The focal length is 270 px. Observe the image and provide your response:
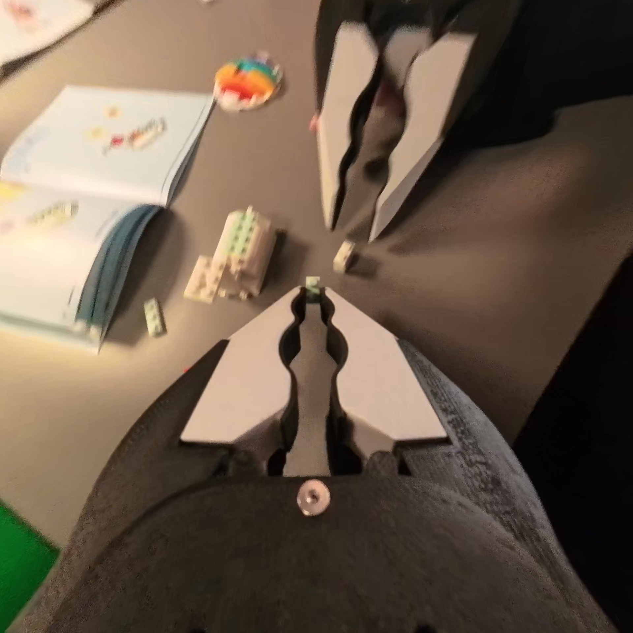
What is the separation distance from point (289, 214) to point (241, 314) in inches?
3.40

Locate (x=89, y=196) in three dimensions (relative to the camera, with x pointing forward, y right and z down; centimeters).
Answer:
(20.0, -17.1, -9.0)

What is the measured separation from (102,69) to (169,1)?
12.5 cm

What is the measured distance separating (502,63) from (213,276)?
0.867ft

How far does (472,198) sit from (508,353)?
0.372ft

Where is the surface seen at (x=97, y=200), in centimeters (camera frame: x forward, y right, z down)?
(19.5, -16.1, -8.5)

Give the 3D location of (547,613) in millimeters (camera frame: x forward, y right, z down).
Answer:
(38, 33, 43)

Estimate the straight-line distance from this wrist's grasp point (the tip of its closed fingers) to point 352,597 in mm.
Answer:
127

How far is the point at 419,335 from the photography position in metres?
0.167

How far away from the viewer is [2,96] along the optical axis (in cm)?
28.6

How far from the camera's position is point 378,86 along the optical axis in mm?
154

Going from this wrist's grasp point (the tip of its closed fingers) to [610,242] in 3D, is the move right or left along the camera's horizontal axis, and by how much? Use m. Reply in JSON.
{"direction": "right", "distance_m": 0.192}

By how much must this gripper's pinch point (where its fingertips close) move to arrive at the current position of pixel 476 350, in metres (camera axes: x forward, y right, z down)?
(0.009, 0.097, 0.036)

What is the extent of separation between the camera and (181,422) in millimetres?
67

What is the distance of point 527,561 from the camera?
0.043 m

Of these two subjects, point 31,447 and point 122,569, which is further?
point 31,447

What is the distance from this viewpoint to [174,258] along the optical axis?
0.202m

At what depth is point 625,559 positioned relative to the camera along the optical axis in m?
0.129

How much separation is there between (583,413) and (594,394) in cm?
1.4

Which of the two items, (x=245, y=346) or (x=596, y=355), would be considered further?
(x=596, y=355)

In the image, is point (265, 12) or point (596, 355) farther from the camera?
point (265, 12)

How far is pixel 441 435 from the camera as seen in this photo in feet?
0.214

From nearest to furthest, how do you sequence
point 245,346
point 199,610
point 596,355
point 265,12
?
point 199,610
point 245,346
point 596,355
point 265,12

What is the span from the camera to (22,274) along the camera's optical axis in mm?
173

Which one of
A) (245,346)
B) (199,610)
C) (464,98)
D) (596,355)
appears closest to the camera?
(199,610)

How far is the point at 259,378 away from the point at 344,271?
120mm

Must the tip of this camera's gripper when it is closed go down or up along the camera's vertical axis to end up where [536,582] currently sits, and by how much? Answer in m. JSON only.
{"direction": "down", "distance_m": 0.056}
